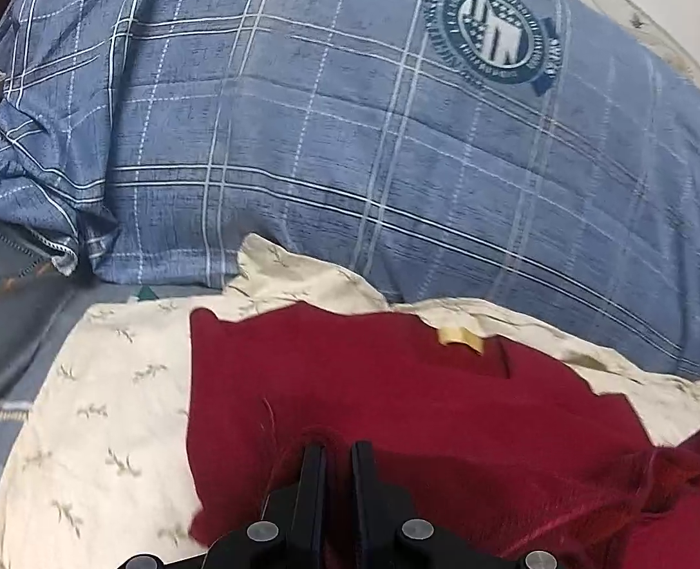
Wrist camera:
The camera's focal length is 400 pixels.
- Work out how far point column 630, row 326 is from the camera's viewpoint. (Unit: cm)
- About 42.9 cm
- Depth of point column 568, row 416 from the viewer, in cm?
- About 30.2 cm
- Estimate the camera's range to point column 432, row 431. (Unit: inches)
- About 9.7 in
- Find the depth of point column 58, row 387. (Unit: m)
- About 0.226 m
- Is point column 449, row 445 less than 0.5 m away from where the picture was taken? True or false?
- True
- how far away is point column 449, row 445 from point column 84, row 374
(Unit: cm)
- About 26.4 cm
